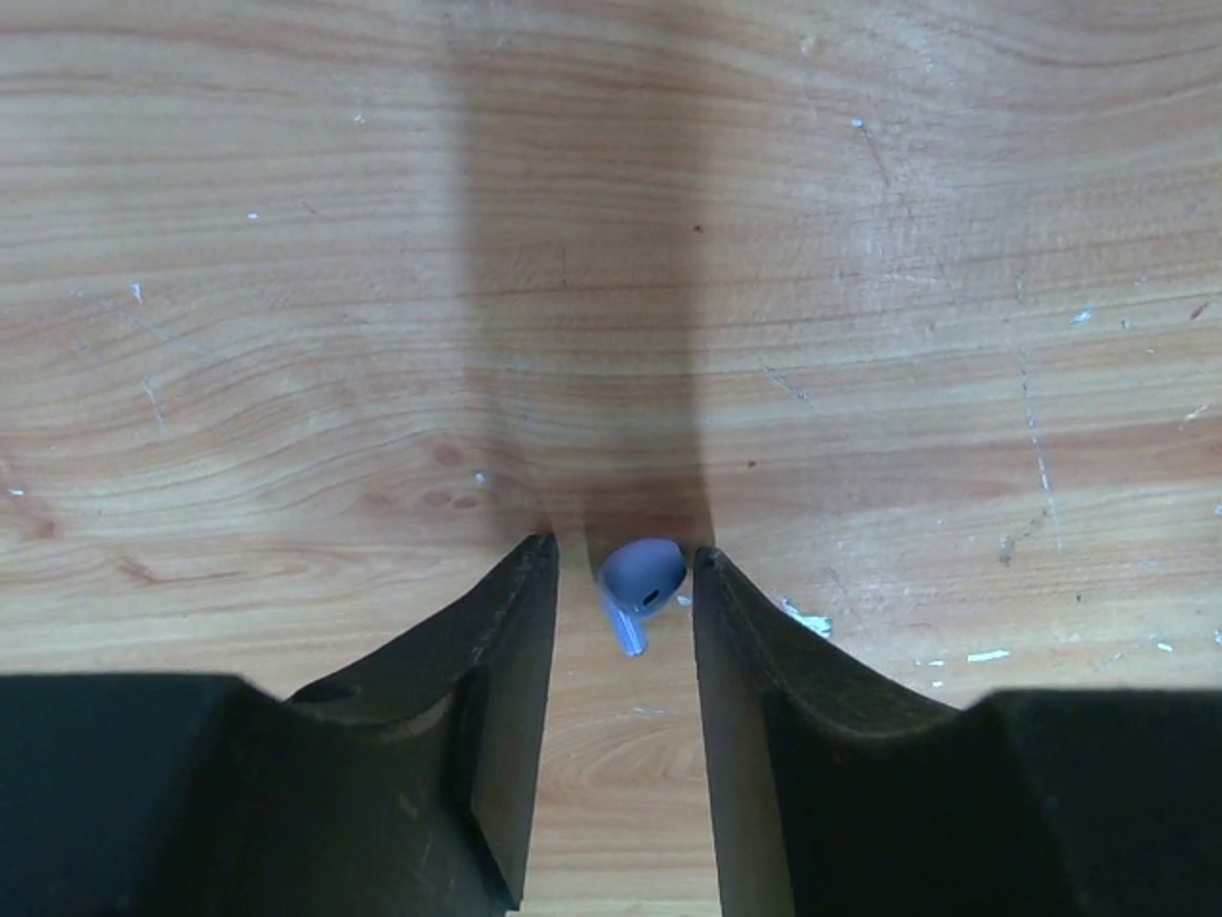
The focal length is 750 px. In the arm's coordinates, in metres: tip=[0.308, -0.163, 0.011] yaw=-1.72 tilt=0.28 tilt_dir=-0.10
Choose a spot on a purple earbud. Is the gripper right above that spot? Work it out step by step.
Purple earbud: pixel (644, 577)
Spot straight below the gripper: (619, 558)
Gap right in the image ≈ 0.004 m
Gap up in the image ≈ -0.002 m
Image right, in the arm's axes = (cos(yaw), sin(yaw)) = (cos(-1.72), sin(-1.72)) = (-0.149, -0.989)
Image up, in the arm's axes = (-sin(yaw), cos(yaw)) = (0.989, -0.149)
Move = gap right * image right + gap up * image up = 0.004 * (-0.149, -0.989) + (-0.002) * (0.989, -0.149) = (-0.003, -0.004) m
New position = tip + move = (0.308, -0.163) + (-0.003, -0.004) = (0.305, -0.167) m
Distance to move = sqrt((-0.003)^2 + (-0.004)^2) = 0.005 m
Lined up (within 0.02 m)? 0.005 < 0.02, so yes
